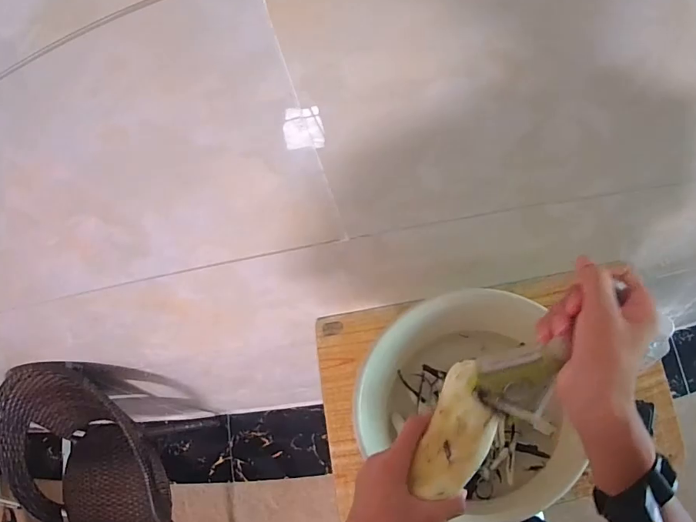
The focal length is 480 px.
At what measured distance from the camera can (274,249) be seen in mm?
637

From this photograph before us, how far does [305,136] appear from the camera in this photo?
461 mm

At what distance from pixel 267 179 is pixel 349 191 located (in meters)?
0.100

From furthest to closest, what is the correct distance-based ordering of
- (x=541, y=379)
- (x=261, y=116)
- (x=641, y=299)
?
1. (x=261, y=116)
2. (x=541, y=379)
3. (x=641, y=299)

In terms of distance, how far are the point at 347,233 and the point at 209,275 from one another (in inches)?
8.51

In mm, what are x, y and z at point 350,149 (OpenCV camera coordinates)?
(1, -116, 486)

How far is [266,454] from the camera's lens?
156.5cm

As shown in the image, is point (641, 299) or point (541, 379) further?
point (541, 379)

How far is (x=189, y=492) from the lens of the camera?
1.522m

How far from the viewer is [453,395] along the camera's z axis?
39.0 cm

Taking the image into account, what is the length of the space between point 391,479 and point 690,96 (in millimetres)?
523

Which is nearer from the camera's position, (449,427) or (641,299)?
(641,299)

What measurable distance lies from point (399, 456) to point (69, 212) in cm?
48.7

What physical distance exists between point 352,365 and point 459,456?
1.540 ft

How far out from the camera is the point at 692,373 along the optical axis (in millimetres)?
1366

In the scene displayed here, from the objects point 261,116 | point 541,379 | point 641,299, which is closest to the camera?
point 641,299

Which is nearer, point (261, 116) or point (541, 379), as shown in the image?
point (541, 379)

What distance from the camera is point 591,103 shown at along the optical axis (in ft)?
1.433

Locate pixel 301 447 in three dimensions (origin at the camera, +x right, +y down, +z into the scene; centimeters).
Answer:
(-17.5, 63.6, 154.7)

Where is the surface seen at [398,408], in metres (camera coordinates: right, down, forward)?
(0.079, 0.245, 0.759)

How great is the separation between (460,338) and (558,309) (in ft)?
1.378

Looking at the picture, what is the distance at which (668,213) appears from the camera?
2.229 feet

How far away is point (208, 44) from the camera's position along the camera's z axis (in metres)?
0.354
